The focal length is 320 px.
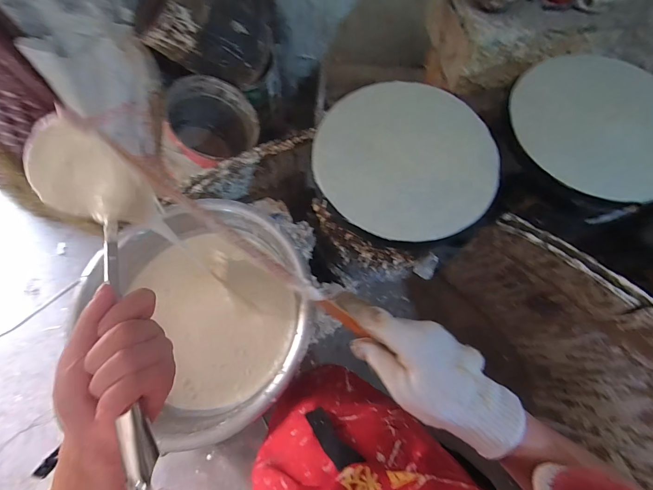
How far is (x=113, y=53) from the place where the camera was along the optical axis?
42.46 inches

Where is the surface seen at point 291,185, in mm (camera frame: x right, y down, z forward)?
(-124, -209, 1116)

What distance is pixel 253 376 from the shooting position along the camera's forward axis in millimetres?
730

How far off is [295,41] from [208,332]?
1.37m

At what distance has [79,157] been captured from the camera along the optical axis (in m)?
0.30

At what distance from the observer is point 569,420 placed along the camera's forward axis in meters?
1.07

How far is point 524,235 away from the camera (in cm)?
73.3

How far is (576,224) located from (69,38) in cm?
167.5

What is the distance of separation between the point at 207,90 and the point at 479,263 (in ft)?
3.64

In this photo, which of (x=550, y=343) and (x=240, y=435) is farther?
(x=240, y=435)

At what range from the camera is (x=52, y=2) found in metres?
1.00

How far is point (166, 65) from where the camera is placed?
122.0 centimetres

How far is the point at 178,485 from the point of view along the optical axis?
4.037 ft

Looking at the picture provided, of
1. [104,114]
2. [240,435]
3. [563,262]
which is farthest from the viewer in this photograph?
[240,435]

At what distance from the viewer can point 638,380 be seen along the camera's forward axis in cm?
79.2

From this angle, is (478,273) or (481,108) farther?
(478,273)

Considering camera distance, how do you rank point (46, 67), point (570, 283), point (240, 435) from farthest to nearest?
point (240, 435)
point (46, 67)
point (570, 283)

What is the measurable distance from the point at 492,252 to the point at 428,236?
0.44 meters

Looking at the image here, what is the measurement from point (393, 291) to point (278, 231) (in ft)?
3.00

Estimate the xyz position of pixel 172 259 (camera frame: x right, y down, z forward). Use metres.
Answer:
(-0.381, 0.035, 0.784)

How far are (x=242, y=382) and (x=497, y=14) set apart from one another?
1.12 metres

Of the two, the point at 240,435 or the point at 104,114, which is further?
the point at 240,435

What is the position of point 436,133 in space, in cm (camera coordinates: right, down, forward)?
(24.0, -24.2, 69.0)
